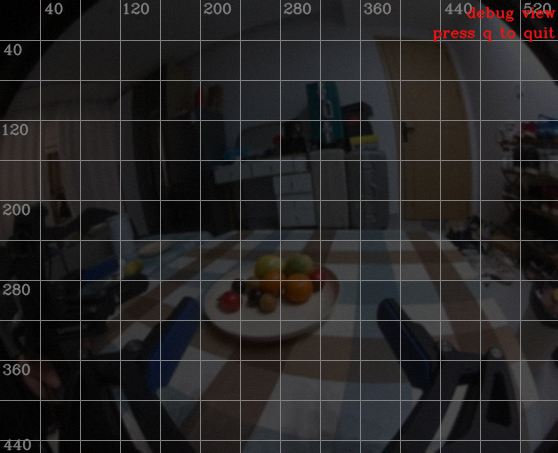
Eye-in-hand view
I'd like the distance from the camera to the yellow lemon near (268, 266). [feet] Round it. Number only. 1
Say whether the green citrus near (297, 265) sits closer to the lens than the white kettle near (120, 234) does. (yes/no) Yes.
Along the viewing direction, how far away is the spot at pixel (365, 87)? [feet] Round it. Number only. 6
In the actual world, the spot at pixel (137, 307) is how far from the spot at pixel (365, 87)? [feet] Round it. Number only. 9
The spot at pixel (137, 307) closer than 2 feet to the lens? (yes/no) Yes.
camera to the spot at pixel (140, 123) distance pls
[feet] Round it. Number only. 7
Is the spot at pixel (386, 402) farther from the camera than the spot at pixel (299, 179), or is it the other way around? spot at pixel (299, 179)
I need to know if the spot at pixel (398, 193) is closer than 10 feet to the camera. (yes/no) Yes.
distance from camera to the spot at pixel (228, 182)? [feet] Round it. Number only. 8
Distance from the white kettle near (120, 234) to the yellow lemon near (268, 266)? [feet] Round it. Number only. 3
